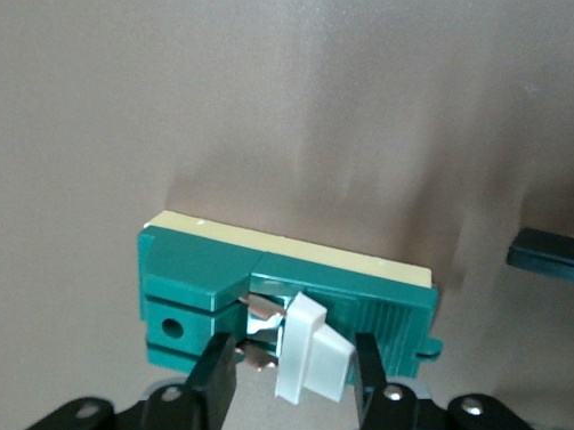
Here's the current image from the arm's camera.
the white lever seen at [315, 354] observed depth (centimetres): 15.5
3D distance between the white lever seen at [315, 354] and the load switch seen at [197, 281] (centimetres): 4.8
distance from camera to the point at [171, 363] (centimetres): 16.7
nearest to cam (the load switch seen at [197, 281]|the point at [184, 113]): load switch seen at [197, 281]
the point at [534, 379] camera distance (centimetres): 17.9
